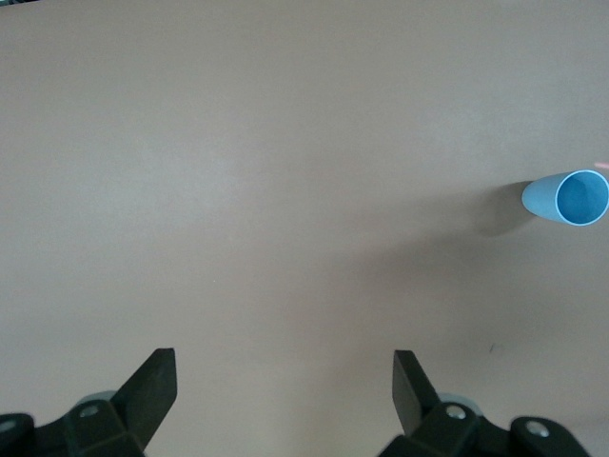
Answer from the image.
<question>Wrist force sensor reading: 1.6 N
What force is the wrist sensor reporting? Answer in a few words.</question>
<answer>1.6 N</answer>
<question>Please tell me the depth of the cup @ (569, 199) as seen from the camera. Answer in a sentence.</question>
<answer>That's 0.574 m.</answer>
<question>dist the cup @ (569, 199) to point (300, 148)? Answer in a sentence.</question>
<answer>I'd say 0.433 m.</answer>
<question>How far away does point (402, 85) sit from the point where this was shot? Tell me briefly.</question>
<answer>Roughly 0.595 m from the viewpoint.</answer>
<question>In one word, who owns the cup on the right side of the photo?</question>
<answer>Unknown</answer>
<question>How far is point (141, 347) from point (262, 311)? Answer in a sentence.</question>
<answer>That's roughly 0.224 m.</answer>
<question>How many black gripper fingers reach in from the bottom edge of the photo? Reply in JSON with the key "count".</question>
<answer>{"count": 2}</answer>
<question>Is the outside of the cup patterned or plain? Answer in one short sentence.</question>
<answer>The outside of the cup is plain, with no visible pattern.</answer>
